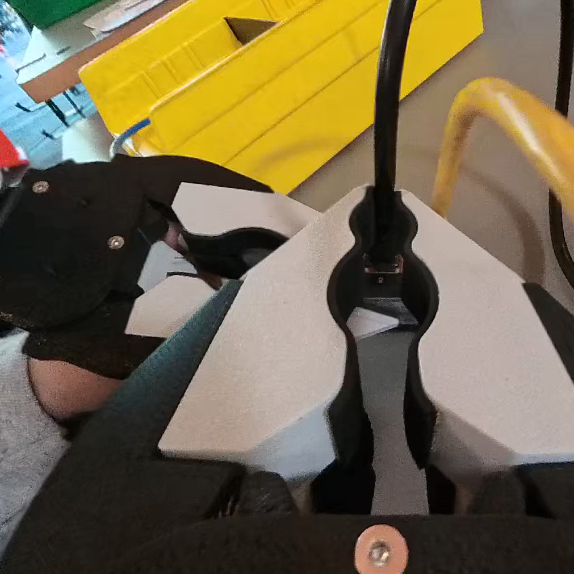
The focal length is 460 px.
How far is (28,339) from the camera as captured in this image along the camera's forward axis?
19.0 cm

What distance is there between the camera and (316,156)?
12.89 inches

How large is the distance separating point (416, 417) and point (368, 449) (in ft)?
0.416

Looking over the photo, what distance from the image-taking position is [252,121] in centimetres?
28.7

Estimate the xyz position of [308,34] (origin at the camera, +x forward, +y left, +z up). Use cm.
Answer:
(27.2, -1.5, 15.8)

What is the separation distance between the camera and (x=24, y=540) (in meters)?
0.067

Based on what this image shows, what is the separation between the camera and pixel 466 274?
0.092 metres

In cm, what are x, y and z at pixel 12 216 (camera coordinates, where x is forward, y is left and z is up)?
(20.4, 10.2, 3.0)

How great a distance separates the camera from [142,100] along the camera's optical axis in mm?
437

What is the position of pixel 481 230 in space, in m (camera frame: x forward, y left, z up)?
(0.228, -0.106, 0.031)

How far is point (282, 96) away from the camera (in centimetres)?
28.7

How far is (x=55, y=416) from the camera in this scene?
0.251 meters

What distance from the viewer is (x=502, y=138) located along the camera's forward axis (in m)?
0.262
